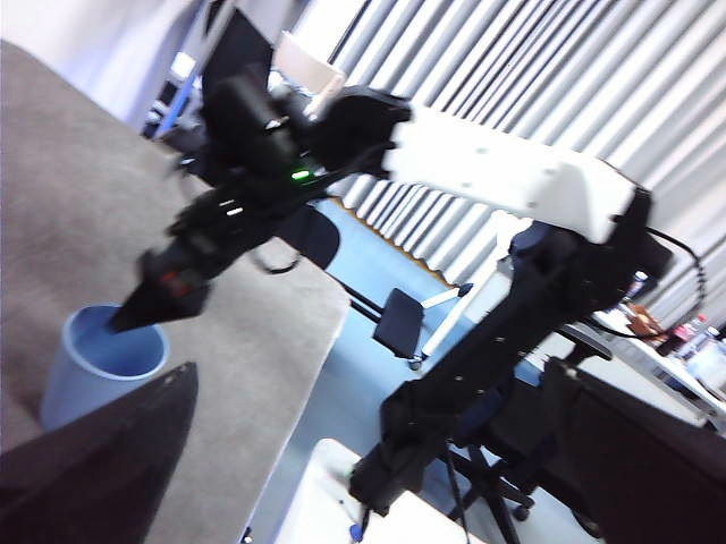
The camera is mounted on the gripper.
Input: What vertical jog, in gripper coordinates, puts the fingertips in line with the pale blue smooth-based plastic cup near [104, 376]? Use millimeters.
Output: Down 148 mm.
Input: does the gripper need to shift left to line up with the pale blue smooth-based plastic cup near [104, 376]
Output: Yes.
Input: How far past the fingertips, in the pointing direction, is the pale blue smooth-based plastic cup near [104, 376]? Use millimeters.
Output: Roughly 238 mm.
